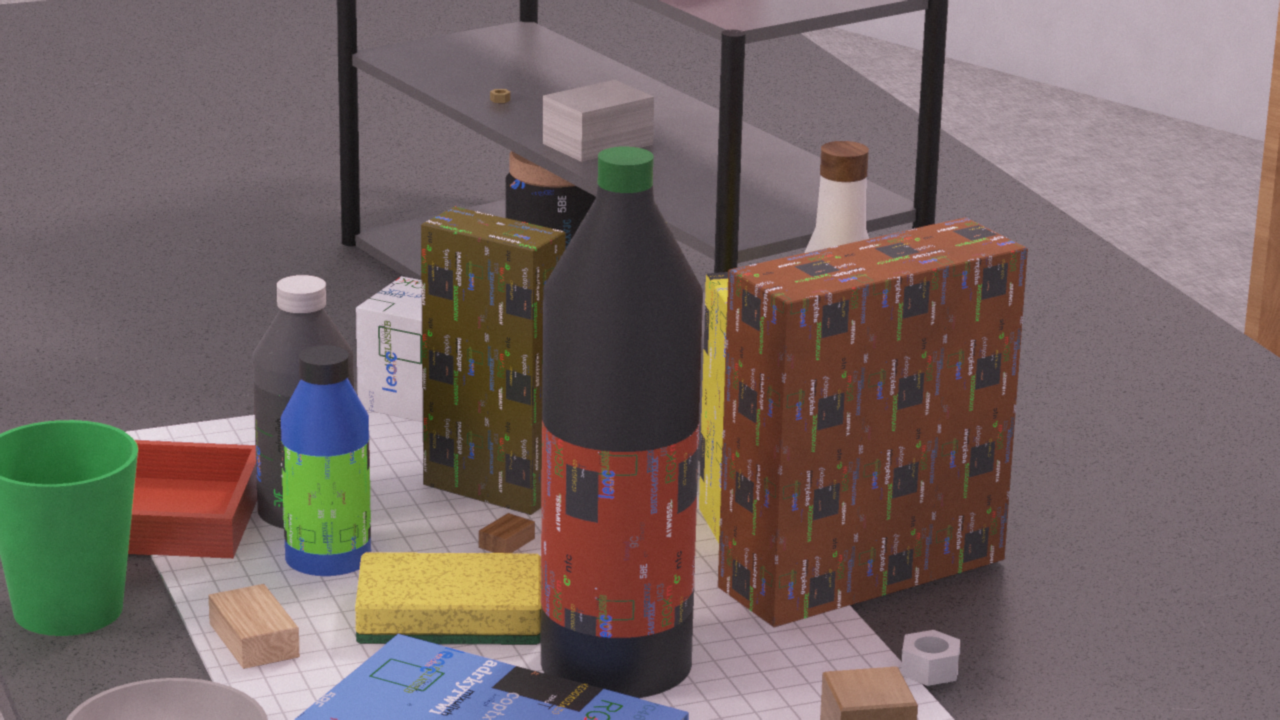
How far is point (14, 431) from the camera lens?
181.1 cm

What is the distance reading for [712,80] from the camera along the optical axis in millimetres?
2781

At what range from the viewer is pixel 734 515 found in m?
1.828

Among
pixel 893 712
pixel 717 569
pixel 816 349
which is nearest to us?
pixel 893 712

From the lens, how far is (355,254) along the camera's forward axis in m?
2.367

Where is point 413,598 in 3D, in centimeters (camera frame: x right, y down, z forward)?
(-13.2, 13.9, 178.8)

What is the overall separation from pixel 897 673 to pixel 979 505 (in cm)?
22.1

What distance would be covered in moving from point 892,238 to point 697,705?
0.310m

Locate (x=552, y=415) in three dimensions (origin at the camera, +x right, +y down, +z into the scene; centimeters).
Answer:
(-4.8, 3.1, 168.8)

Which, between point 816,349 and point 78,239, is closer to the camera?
point 816,349

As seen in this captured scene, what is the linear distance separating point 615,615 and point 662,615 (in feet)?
0.092

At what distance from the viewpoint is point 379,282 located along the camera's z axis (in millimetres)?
2315

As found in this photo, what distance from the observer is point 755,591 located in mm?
1825

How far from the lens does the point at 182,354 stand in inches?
85.90

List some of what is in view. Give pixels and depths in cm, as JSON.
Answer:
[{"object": "cup", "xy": [66, 523], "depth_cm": 175.7}]

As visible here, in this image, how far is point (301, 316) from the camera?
1.884 meters

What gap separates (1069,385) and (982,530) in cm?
30.6
